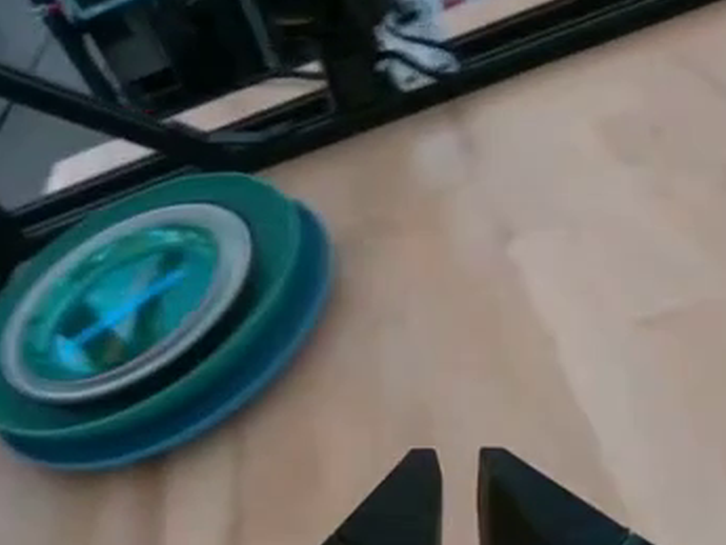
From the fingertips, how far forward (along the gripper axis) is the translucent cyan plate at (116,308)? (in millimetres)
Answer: About 353 mm, forward only.
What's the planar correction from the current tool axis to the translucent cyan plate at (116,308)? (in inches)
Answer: The gripper should go 7.8 in to the left and 3.1 in down.
